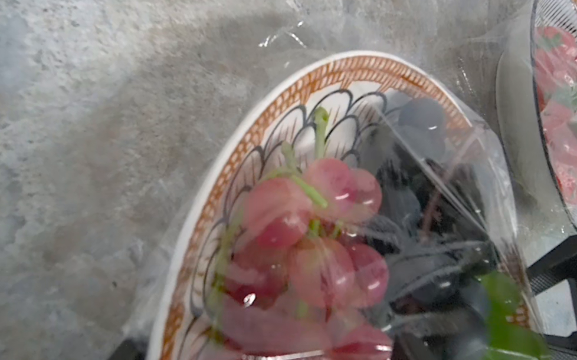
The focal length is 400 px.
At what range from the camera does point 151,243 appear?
0.410 feet

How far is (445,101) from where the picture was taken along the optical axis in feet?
0.58

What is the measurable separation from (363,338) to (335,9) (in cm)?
14.2

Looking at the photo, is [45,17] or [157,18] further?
[157,18]

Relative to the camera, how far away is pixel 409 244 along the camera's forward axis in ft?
0.49

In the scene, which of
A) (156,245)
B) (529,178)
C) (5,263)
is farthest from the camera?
(529,178)

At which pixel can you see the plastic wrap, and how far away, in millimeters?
(445, 186), 164 millimeters

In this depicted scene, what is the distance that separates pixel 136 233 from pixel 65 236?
0.065ft

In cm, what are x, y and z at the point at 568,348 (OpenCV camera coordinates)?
(14.5, 8.0, 22.5)

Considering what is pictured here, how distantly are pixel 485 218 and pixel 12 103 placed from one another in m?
0.17

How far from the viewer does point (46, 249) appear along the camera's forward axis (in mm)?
106

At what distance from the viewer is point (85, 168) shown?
0.11 meters

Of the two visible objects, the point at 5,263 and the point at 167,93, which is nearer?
the point at 5,263

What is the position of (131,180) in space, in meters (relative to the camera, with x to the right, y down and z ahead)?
(-0.048, 0.000, 0.121)

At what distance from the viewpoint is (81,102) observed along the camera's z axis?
0.366 feet

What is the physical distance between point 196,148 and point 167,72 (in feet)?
0.09

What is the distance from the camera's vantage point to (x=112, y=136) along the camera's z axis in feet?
0.39

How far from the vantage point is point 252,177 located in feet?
0.39
